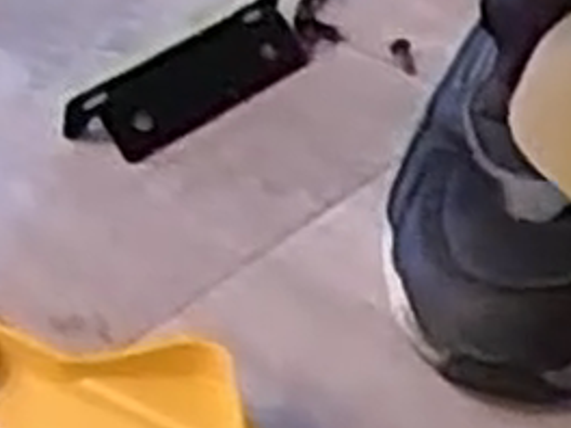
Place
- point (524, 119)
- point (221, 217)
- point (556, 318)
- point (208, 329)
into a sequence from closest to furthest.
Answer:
1. point (524, 119)
2. point (556, 318)
3. point (208, 329)
4. point (221, 217)

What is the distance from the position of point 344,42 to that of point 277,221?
0.109m

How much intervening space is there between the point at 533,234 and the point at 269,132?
164 millimetres

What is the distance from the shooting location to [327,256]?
0.611 meters

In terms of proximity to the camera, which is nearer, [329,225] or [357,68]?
[329,225]

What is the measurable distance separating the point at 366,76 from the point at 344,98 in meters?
0.015

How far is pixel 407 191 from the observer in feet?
1.910

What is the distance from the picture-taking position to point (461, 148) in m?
0.576

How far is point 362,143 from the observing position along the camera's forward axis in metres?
0.671

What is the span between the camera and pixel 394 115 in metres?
0.685

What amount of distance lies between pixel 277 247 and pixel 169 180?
0.086 meters

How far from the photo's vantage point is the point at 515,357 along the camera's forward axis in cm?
52.9

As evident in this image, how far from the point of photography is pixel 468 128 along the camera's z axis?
22.72 inches

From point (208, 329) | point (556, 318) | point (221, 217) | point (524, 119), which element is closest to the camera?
point (524, 119)

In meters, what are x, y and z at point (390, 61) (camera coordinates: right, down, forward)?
(0.043, -0.063, 0.705)

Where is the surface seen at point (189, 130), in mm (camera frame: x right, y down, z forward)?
(-38, -33, 679)

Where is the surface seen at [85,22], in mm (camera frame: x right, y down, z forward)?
(-86, -82, 741)

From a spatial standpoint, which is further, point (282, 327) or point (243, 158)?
point (243, 158)

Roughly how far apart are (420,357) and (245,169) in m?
0.140

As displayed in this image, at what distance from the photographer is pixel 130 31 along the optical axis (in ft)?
2.465

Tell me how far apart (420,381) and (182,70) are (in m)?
0.203

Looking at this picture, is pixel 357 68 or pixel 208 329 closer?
pixel 208 329

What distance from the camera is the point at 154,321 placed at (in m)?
0.589
